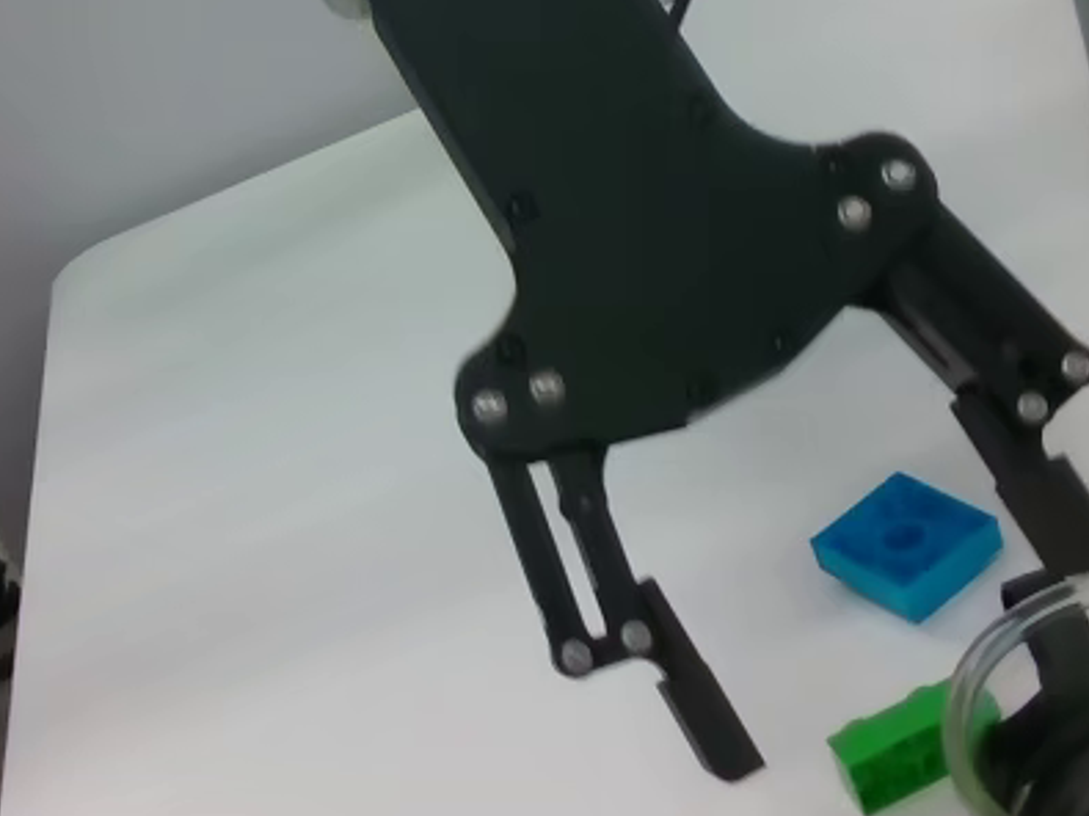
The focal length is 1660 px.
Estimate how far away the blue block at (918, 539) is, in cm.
41.5
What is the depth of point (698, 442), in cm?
48.1
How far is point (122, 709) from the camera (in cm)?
47.3
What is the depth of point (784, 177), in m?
0.284
